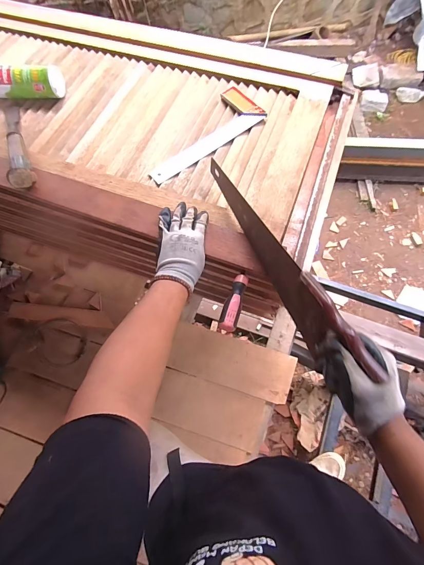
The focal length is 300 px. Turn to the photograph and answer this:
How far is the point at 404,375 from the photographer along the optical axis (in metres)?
1.332

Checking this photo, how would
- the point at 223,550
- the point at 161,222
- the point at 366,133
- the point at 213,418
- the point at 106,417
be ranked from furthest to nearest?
the point at 366,133 → the point at 213,418 → the point at 161,222 → the point at 106,417 → the point at 223,550

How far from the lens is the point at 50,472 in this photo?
0.705 feet

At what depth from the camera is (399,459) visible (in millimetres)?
339

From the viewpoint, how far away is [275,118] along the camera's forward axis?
0.679 m

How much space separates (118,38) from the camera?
0.832 metres

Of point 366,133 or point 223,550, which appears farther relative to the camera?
point 366,133

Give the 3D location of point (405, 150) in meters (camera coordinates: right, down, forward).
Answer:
(1.319, -0.896, 2.017)

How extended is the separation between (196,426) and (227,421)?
0.372 ft

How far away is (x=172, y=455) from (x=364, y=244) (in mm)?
1962

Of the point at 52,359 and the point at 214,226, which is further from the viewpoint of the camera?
the point at 52,359

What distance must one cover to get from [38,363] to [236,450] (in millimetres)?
819

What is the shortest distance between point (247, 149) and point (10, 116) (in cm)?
56.8

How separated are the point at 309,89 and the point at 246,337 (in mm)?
1411

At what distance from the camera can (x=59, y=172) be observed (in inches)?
24.13

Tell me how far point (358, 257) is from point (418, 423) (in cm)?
102.6

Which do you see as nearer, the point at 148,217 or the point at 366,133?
the point at 148,217

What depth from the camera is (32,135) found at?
681 millimetres

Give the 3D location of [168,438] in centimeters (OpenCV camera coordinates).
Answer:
(-8.9, 31.8, 60.4)

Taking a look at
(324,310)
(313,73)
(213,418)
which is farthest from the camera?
(213,418)

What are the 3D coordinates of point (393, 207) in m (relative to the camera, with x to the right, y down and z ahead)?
(1.287, -0.530, 2.102)

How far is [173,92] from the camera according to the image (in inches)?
28.55

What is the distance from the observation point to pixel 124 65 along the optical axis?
2.515 ft
